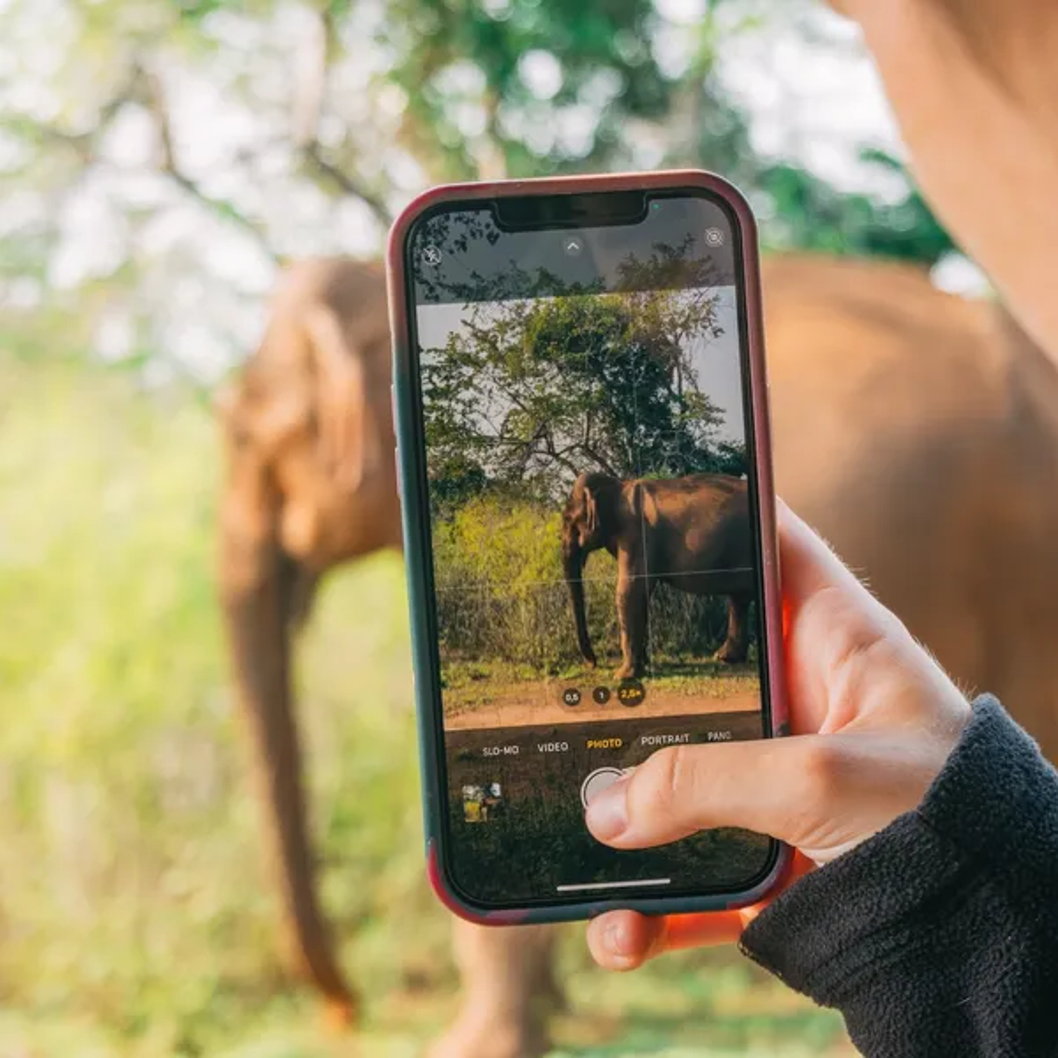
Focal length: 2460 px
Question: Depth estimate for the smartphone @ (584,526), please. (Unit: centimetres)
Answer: around 50.1 cm

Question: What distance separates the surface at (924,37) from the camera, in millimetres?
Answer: around 477 mm

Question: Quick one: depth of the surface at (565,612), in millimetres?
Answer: around 502 mm

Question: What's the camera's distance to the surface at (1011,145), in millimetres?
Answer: around 472 mm

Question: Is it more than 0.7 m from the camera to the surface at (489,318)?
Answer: no

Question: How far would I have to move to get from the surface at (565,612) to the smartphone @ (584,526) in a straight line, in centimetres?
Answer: around 1.8 cm

